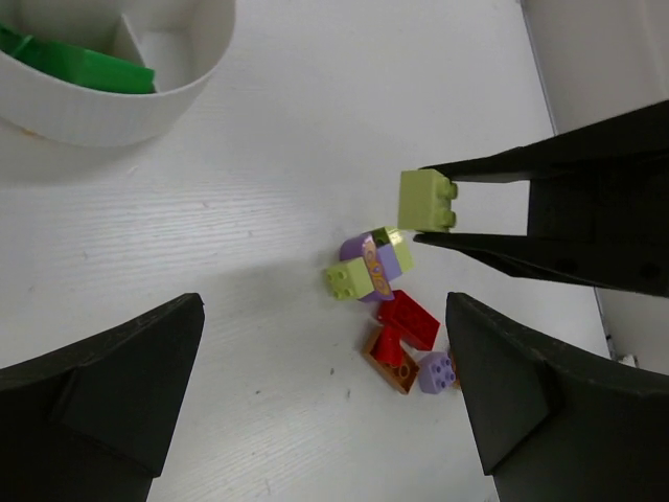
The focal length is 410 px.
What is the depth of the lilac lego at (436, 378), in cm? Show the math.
Real size ≈ 4.2 cm
Edge pixels: (436, 351), (436, 394)
Apparent size = 394 - 351 = 43 px
Depth = focal length · real size / apparent size = 410 · 4.2 / 43 = 40.0 cm
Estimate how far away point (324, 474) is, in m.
0.34
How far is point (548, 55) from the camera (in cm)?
76.9
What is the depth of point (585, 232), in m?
0.21
